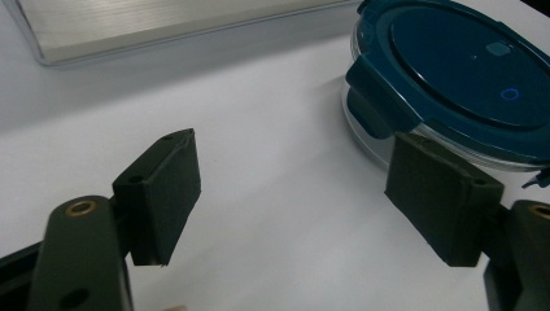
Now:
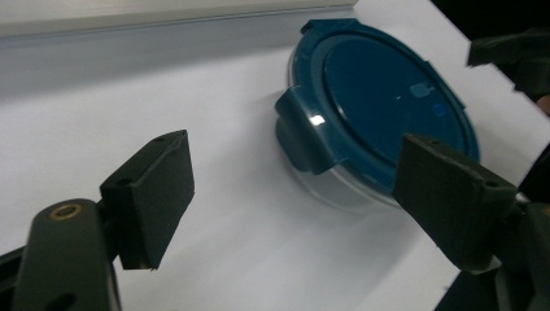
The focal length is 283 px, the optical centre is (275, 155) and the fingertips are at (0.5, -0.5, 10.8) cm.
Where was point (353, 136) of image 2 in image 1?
[433, 95]
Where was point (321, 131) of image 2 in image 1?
[399, 91]
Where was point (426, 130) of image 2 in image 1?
[514, 86]
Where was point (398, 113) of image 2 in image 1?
[478, 71]
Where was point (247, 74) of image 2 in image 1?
[305, 64]
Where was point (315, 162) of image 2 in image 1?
[397, 124]
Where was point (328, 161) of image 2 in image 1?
[413, 119]
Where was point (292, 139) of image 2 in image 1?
[367, 104]
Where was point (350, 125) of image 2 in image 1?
[429, 84]
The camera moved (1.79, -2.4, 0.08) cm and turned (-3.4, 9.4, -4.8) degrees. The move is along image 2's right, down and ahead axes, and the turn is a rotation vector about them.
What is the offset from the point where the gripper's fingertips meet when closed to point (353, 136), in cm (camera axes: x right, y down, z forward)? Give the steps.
Match in image 1: (433, 95)
Lens distortion: small
With the camera's turn undone = (433, 95) rotated by (3.4, -9.4, 4.8) degrees = (383, 93)
Shift in y = 93 - 136 = -43 px
Pixels from centre = 93 - 155 = -62 px
Depth = (focal length × move down - pixels from centre × move ahead) / shift = (283 × (-2.4) - (-62) × 0.08) / (-43) = (-679.2 - (-4.96)) / (-43) = -674.24 / (-43) = 15.7 cm
Right of the camera = (x - centre x) × depth / focal length = (353 - 275) × 15.7 / 283 = 4.3 cm
Down from the camera = (y - centre y) × depth / focal length = (136 - 155) × 15.7 / 283 = -1.1 cm
From the fingertips = (right, down, depth) - fingertips = (4.3, -1.1, 15.7) - (0.5, -0.5, 10.8) = (3.8, -0.6, 4.9) cm
Would closing now pinch that exact spot? no
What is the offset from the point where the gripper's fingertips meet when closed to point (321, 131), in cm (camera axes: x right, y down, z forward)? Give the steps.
Match in image 1: (399, 91)
Lens distortion: small
With the camera's turn undone = (399, 91) rotated by (3.4, -9.4, 4.8) degrees = (354, 86)
Shift in y = 86 - 131 = -45 px
Pixels from centre = 86 - 155 = -69 px
Depth = (focal length × move down - pixels from centre × move ahead) / shift = (283 × (-2.4) - (-69) × 0.08) / (-45) = (-679.2 - (-5.52)) / (-45) = -673.68 / (-45) = 15.0 cm
Right of the camera = (x - centre x) × depth / focal length = (321 - 275) × 15.0 / 283 = 2.4 cm
Down from the camera = (y - centre y) × depth / focal length = (131 - 155) × 15.0 / 283 = -1.3 cm
From the fingertips = (right, down, depth) - fingertips = (2.4, -1.3, 15.0) - (0.5, -0.5, 10.8) = (1.9, -0.8, 4.2) cm
Would closing now pinch that exact spot? no
